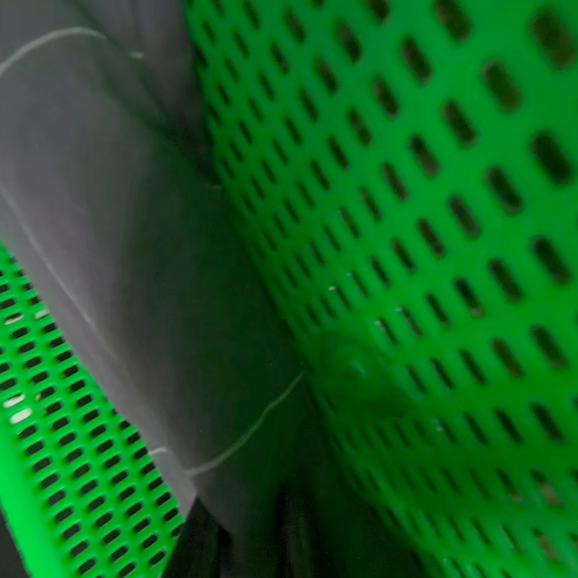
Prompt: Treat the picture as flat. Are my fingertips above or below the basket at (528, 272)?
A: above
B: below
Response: B

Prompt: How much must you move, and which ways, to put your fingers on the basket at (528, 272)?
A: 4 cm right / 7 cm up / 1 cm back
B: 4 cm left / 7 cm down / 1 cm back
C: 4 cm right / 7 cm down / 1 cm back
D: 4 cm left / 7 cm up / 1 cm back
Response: A

